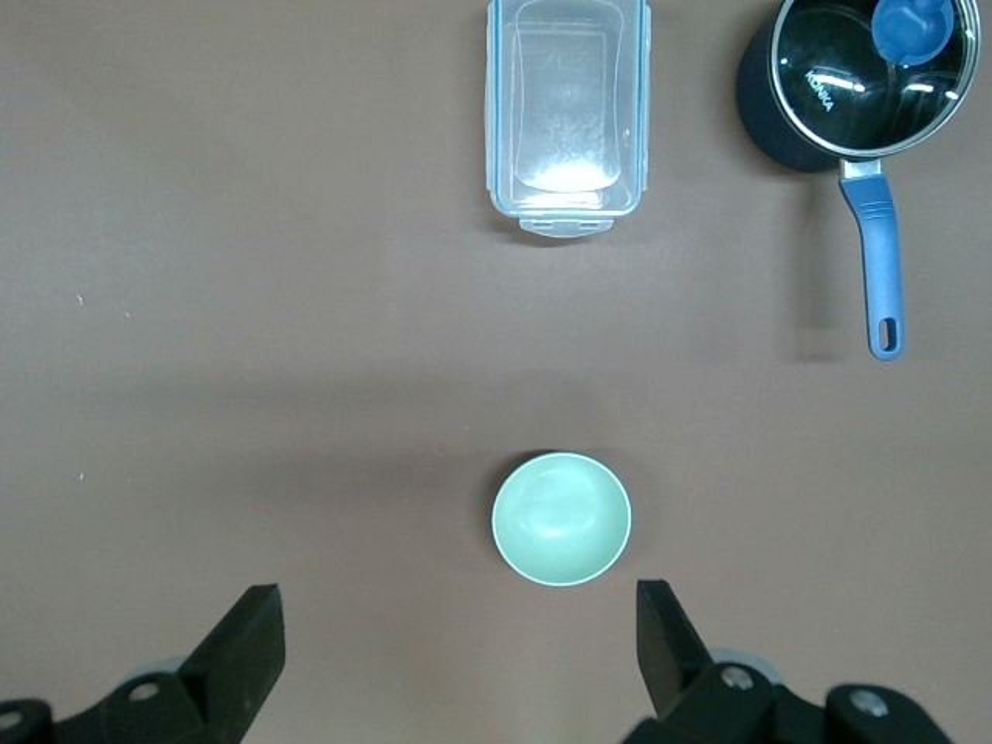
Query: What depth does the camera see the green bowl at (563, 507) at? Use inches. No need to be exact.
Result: Roughly 24 in from the viewpoint.
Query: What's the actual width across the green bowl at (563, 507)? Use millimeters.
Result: About 135 mm across.
